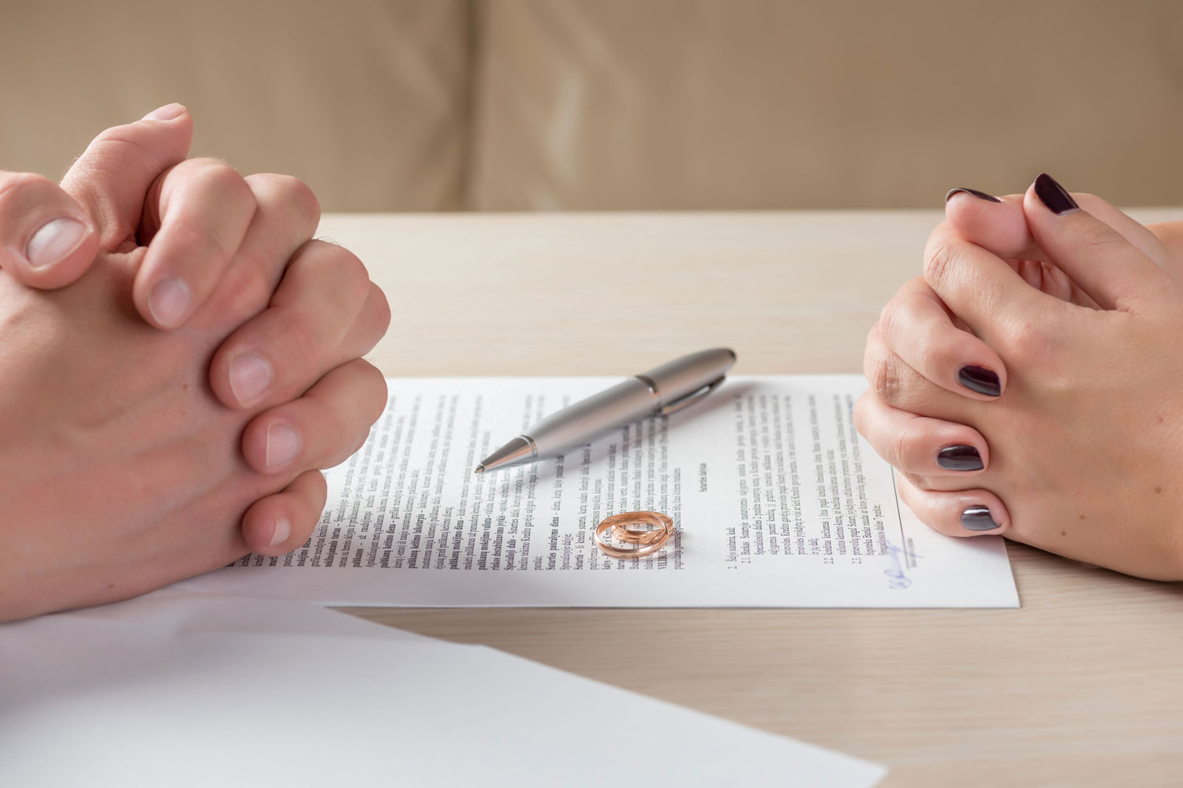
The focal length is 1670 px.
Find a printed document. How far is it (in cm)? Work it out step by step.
Pixel: (688, 464)
Edges: (191, 582), (1001, 541)
Apparent span = sqrt((1001 - 191)^2 + (582 - 541)^2) = 811 px
True span ≈ 26.2 cm
Distance from the camera = focal length * true span / apparent span = 1670 * 26.2 / 811 = 54.0 cm
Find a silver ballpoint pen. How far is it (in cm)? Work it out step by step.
Pixel: (619, 407)
Edges: (477, 468), (735, 357)
Apparent span = sqrt((735 - 477)^2 + (468 - 357)^2) = 281 px
True span ≈ 10.1 cm
Distance from the camera = focal length * true span / apparent span = 1670 * 10.1 / 281 = 60.0 cm
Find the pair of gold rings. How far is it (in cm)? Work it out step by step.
Pixel: (633, 534)
Edges: (595, 540), (672, 528)
Apparent span = sqrt((672 - 595)^2 + (540 - 528)^2) = 78 px
True span ≈ 2.4 cm
Distance from the camera = focal length * true span / apparent span = 1670 * 2.4 / 78 = 51.4 cm
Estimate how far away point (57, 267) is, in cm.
47.7
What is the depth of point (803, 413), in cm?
61.1
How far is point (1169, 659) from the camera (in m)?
0.464
